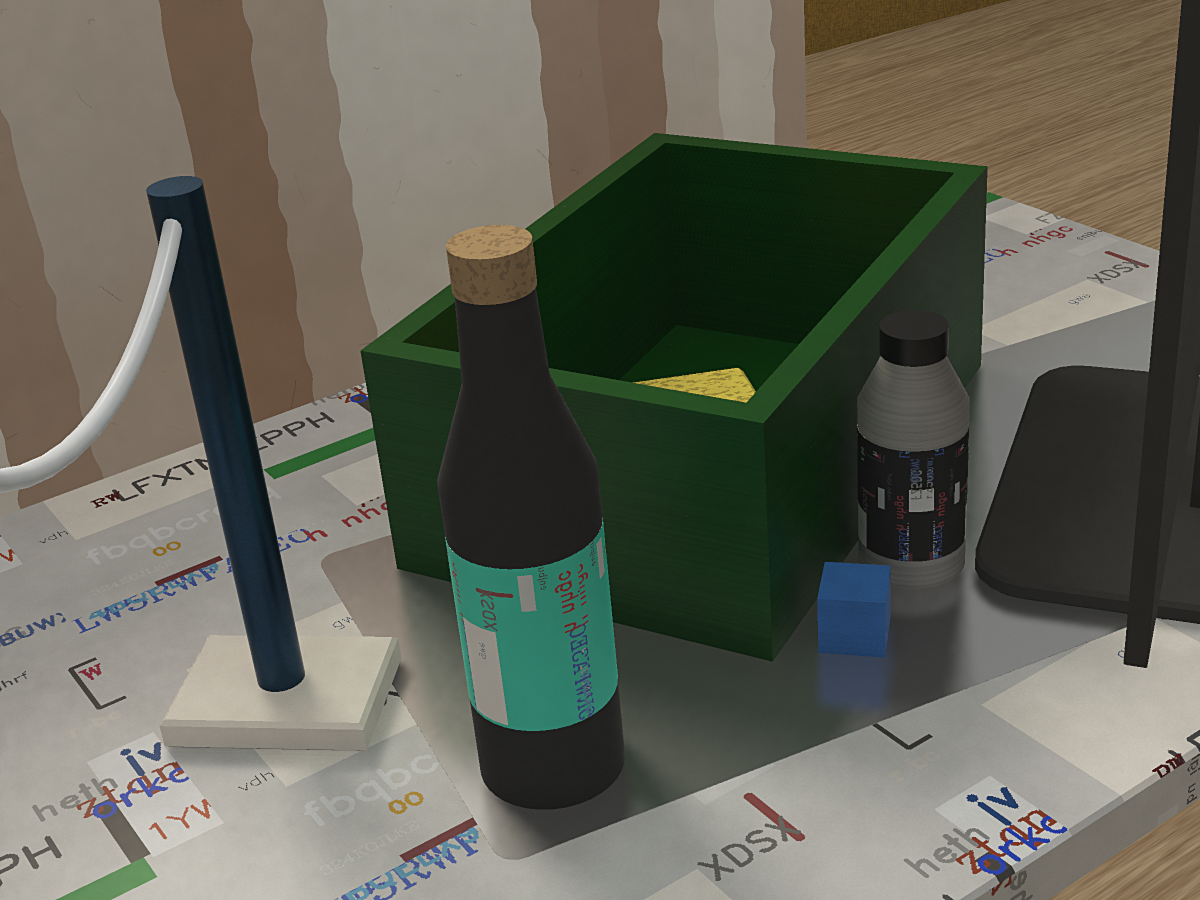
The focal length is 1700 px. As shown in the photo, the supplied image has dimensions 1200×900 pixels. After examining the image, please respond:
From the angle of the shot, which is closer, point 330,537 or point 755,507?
point 755,507

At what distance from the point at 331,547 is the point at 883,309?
0.298 metres

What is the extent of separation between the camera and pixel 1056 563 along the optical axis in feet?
2.553

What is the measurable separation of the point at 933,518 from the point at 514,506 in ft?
0.796

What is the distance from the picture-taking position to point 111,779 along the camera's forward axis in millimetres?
716

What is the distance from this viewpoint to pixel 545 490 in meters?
0.609

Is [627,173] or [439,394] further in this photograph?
[627,173]

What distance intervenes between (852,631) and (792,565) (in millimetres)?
39

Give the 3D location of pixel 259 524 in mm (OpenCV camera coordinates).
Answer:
(-139, 30, 694)

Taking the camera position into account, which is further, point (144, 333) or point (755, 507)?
point (755, 507)

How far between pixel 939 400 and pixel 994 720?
141 millimetres

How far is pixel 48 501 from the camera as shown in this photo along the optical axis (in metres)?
0.924

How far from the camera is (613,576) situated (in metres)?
0.770

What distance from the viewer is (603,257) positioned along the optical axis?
3.094 feet

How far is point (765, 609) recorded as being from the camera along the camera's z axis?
2.414 feet

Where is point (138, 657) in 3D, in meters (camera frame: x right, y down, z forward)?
(-0.214, 0.096, 0.791)

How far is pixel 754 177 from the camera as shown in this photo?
38.12 inches
